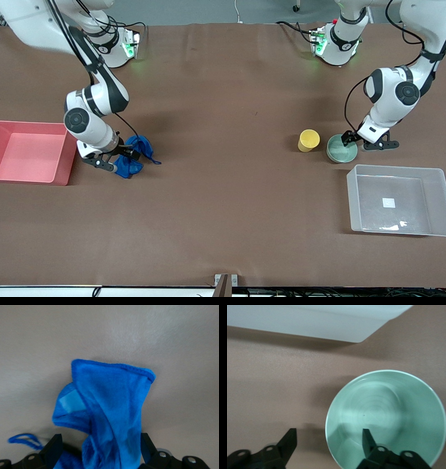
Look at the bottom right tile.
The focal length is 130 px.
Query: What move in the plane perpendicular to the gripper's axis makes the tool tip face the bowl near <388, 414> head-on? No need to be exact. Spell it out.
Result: eight centimetres to the right and three centimetres up
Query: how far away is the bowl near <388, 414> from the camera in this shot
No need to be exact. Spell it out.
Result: eighteen centimetres
